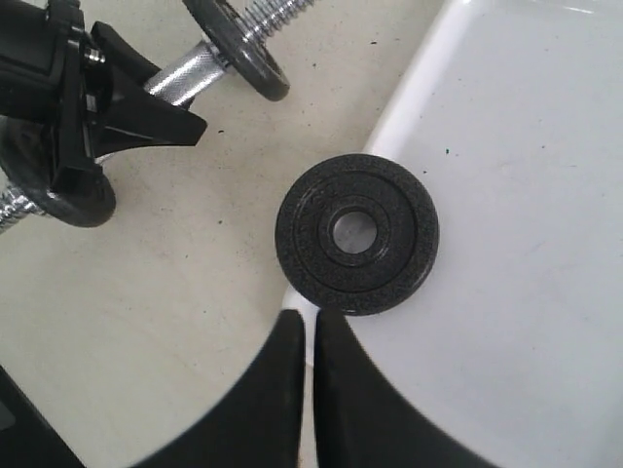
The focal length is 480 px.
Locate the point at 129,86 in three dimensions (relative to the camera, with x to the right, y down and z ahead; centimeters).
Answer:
(-9.2, -6.5, 24.7)

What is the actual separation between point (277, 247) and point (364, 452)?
208 mm

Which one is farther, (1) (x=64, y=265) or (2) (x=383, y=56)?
(1) (x=64, y=265)

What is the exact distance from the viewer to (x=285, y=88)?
32.3 cm

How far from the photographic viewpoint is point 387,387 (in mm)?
82

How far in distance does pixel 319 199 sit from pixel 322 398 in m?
0.19

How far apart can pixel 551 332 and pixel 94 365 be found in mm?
273

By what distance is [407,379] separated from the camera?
0.25m

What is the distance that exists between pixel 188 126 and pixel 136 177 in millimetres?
95

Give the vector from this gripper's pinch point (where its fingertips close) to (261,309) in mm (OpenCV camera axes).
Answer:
(-29, 26, 169)

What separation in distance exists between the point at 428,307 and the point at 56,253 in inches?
10.67

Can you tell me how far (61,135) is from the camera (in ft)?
0.71

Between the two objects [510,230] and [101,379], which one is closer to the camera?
[510,230]

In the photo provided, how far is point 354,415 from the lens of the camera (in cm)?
7.3

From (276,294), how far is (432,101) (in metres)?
0.15

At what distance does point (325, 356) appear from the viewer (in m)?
0.09

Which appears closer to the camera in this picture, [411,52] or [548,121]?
[548,121]

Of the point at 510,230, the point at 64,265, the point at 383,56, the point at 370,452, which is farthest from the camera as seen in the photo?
the point at 64,265

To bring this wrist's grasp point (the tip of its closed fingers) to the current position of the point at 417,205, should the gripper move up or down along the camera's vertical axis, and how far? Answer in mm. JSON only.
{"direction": "up", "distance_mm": 36}

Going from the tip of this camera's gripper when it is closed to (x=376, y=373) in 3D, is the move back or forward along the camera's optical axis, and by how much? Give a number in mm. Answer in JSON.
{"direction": "back", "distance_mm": 34}

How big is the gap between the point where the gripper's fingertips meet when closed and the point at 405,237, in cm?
14.7

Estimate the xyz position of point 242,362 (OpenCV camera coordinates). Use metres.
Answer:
(-0.039, 0.087, 0.283)

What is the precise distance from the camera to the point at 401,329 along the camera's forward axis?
0.26 meters

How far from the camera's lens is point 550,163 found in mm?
258

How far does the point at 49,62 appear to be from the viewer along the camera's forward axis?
226mm

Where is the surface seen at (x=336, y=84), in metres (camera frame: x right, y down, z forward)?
(0.018, -0.086, 0.320)

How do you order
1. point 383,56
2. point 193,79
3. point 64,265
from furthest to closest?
point 64,265 → point 383,56 → point 193,79
